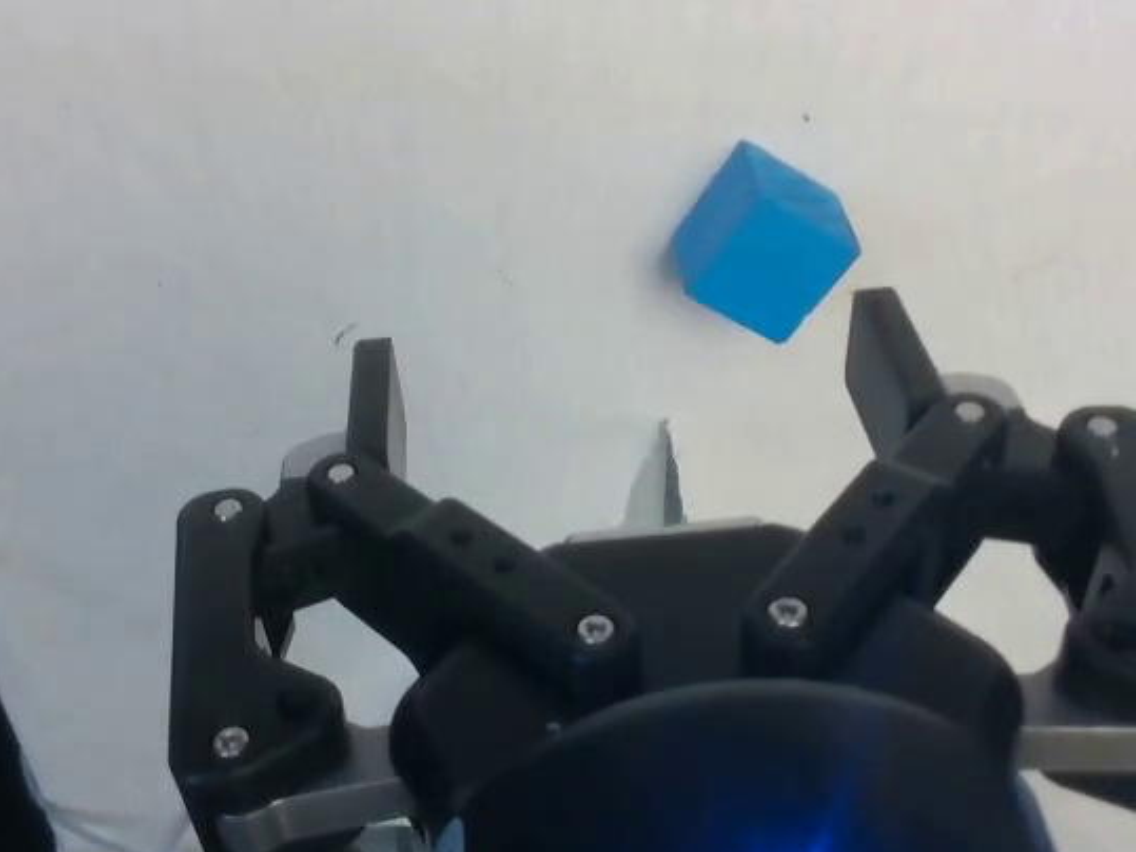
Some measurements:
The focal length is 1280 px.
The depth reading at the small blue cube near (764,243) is 49.3 centimetres.
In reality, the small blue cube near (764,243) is 6.7 centimetres wide.
